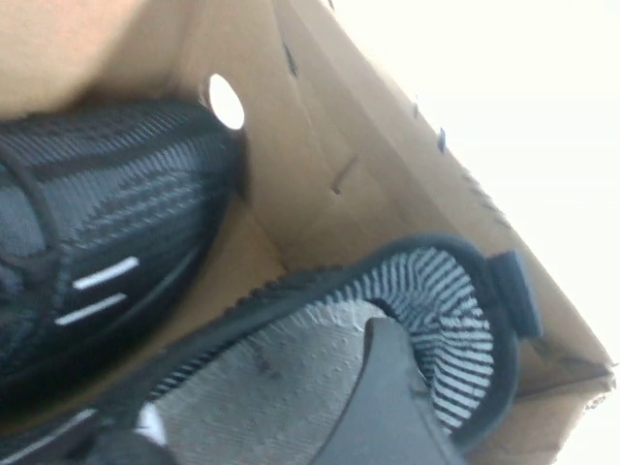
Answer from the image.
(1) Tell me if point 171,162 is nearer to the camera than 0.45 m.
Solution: yep
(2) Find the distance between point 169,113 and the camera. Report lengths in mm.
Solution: 235 mm
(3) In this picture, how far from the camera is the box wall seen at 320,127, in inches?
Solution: 8.6 in
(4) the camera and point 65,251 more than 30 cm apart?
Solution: nope
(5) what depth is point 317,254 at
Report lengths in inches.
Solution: 10.0 in
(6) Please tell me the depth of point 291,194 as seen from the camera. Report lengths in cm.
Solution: 25.2 cm
